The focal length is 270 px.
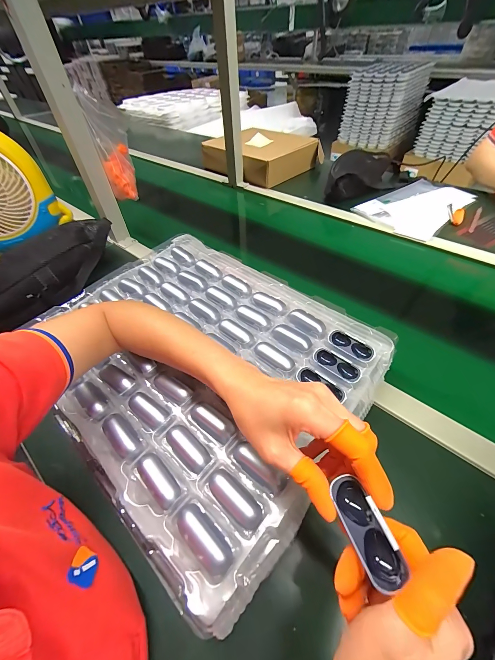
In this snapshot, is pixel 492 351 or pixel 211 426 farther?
pixel 492 351

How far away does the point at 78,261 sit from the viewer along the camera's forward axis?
0.560 metres

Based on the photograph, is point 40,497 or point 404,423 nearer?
point 40,497

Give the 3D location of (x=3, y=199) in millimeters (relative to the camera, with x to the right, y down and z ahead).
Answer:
(-521, -279, 583)

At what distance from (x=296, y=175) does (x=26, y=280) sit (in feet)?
2.773

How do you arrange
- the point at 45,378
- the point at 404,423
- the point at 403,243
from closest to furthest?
the point at 45,378 < the point at 404,423 < the point at 403,243

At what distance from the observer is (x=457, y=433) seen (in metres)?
0.342

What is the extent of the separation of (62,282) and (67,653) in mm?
540

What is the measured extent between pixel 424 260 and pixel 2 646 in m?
0.778

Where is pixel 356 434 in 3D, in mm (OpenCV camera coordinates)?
(68, 65, 169)

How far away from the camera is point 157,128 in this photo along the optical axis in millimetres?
1604

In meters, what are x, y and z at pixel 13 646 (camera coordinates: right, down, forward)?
(-0.126, 0.171, 0.147)

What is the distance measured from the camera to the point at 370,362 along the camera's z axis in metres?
0.341

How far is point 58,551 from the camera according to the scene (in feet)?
0.632

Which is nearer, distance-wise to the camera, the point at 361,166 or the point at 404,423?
the point at 404,423

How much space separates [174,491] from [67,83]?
2.177ft

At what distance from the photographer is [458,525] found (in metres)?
0.283

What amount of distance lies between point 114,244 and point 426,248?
742 mm

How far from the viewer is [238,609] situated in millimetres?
220

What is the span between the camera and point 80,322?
30.7 cm

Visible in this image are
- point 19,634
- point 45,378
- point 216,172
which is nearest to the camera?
point 19,634

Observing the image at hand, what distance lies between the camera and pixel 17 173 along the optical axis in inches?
22.59

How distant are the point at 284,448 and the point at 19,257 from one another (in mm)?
630
